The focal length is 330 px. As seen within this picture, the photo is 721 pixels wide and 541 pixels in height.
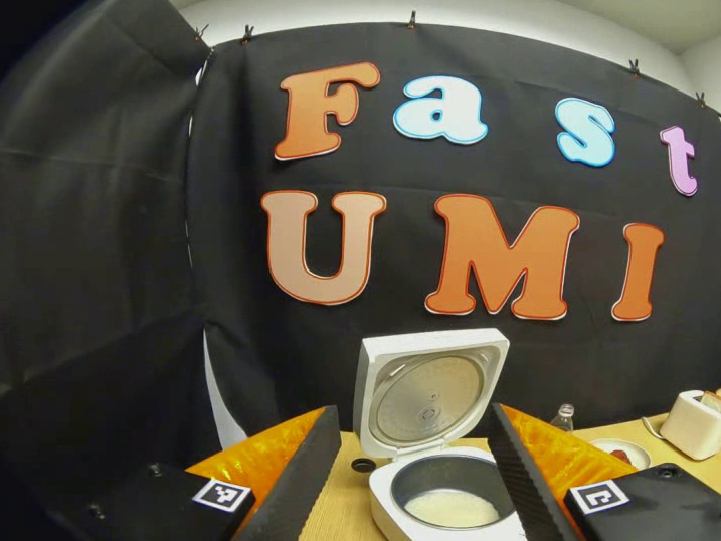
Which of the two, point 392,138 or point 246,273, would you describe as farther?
point 246,273

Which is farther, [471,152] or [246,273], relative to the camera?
[246,273]

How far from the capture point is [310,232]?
2.595 ft

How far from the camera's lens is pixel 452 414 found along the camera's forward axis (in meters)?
0.470

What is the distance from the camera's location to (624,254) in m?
0.618

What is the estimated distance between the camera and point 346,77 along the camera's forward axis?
723mm

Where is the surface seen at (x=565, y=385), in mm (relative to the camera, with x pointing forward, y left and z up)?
(685, -542, -355)

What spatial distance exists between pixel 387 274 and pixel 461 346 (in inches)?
14.52

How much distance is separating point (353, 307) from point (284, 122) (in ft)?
1.932

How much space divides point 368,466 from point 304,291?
512mm

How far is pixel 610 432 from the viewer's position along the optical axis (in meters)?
0.601

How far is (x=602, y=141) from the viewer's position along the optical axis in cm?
59.8

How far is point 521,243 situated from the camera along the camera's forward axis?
0.674 metres

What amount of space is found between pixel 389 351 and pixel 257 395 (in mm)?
720

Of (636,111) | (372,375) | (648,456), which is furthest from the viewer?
(636,111)

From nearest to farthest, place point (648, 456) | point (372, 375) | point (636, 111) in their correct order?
point (372, 375) < point (648, 456) < point (636, 111)

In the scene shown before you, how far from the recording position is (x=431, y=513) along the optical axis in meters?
0.374

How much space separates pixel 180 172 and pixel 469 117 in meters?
0.799

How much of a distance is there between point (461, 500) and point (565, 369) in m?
0.496

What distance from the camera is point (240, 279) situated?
880 millimetres

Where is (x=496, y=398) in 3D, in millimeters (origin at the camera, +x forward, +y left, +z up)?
(728, -347, -385)

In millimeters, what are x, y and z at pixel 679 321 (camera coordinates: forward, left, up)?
(572, -908, -161)

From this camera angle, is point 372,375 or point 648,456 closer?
point 372,375
